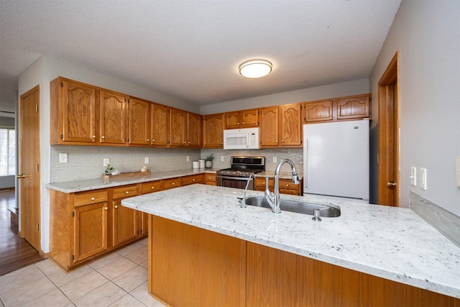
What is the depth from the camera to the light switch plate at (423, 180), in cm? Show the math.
Edge pixels: (423, 167), (423, 189)
Physical span parallel to the image plane ≈ 13.1 cm
Span in the image = 189 - 167 = 22 px
Focal length ≈ 190 px
Depth = focal length * physical span / span in the image = 190 * 13.1 / 22 = 113.1 cm
